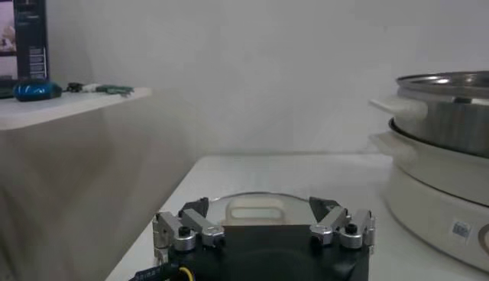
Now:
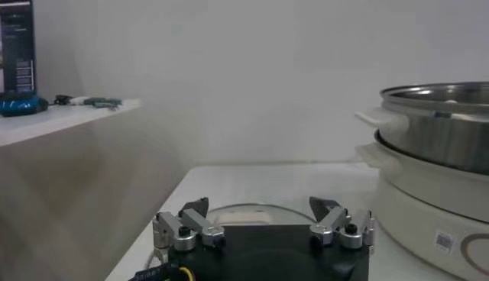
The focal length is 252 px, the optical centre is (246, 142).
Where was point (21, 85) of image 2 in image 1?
[34, 73]
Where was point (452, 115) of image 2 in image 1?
[473, 101]
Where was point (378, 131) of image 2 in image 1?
[392, 120]
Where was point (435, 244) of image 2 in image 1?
[452, 233]
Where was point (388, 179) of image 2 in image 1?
[402, 168]
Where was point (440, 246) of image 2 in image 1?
[456, 235]
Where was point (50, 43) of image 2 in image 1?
[62, 32]
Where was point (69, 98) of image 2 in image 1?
[82, 85]
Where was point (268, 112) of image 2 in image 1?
[278, 102]
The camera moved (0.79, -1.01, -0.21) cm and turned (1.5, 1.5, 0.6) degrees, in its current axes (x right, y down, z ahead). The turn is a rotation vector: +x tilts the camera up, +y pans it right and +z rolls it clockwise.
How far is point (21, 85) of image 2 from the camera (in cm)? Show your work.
Match in image 1: (34, 73)
Lens distortion: small
Corrected for the turn = (34, 73) rotated by (-1.5, -1.5, -0.6) degrees = (23, 81)
Parallax in y = 81 - 85 = -4 px, too small to triangulate
Depth by eye ≈ 58.7 cm
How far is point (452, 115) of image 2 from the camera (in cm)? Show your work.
Match in image 1: (473, 101)
Lens distortion: small
Corrected for the turn = (473, 101) rotated by (-1.5, -1.5, -0.6) degrees = (460, 106)
Parallax in y = 106 - 115 = -9 px, too small to triangulate
Depth by eye ≈ 26.6 cm
